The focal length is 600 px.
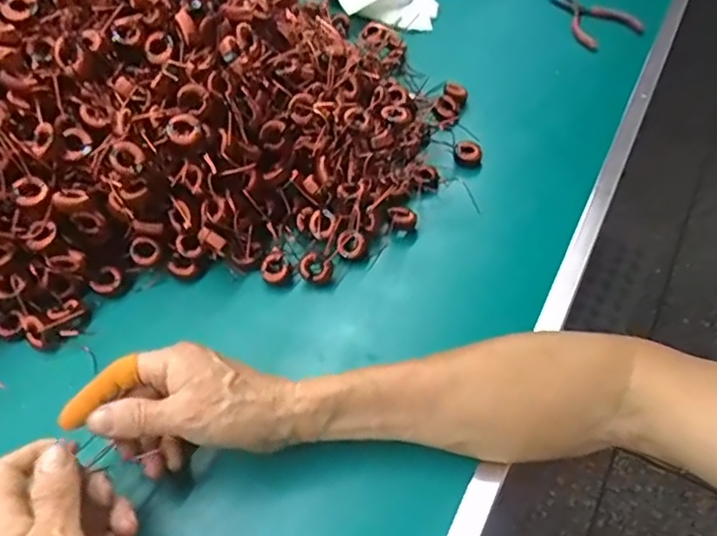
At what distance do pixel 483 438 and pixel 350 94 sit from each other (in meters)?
0.343

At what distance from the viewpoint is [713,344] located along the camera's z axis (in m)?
1.246

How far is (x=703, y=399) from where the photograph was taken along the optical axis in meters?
0.332

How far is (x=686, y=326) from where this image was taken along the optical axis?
1275 mm

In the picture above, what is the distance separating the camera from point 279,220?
0.538 meters

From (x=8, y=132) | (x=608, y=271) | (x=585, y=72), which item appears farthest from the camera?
(x=608, y=271)

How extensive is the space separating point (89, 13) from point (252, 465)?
0.363 meters

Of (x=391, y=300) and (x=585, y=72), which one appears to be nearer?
(x=391, y=300)

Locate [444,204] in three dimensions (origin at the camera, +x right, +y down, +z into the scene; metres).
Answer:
(0.078, -0.058, 0.545)

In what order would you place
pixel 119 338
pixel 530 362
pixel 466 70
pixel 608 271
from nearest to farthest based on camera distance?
1. pixel 530 362
2. pixel 119 338
3. pixel 466 70
4. pixel 608 271

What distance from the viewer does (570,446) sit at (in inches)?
15.02

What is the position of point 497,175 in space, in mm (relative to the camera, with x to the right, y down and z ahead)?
(204, -135, 878)

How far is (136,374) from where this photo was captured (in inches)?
15.36

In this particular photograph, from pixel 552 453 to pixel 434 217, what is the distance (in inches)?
9.35

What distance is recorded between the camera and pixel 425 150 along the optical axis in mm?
581

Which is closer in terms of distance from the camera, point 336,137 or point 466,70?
point 336,137

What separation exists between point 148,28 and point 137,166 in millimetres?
122

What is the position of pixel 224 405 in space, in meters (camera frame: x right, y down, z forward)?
(-0.081, 0.084, 0.369)

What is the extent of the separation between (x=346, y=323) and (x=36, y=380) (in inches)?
9.50

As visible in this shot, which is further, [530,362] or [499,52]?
[499,52]

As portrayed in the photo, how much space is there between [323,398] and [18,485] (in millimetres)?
175

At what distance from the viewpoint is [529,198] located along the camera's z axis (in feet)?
2.802

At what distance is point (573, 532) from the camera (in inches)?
40.16
